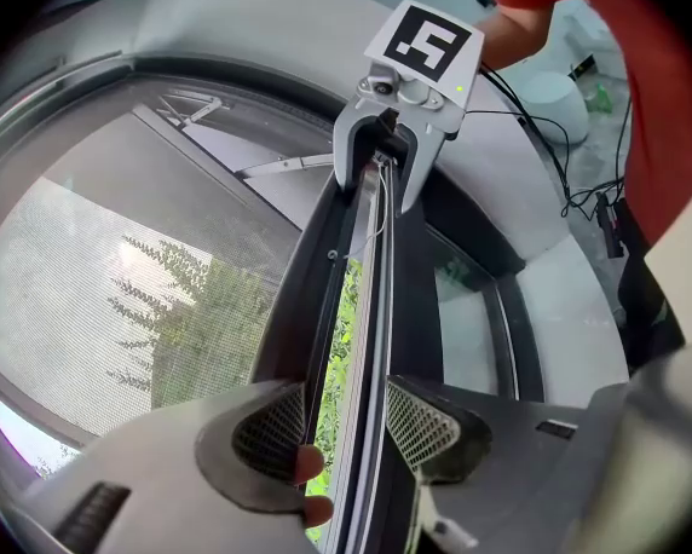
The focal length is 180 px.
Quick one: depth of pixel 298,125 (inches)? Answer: about 12.3 in
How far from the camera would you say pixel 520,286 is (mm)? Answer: about 525 mm
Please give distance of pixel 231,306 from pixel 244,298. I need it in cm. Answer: about 4.0 cm
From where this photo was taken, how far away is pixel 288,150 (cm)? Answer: about 38.7 cm
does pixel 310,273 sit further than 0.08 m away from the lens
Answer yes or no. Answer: yes
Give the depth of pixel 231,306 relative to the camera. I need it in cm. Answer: about 38.0 cm
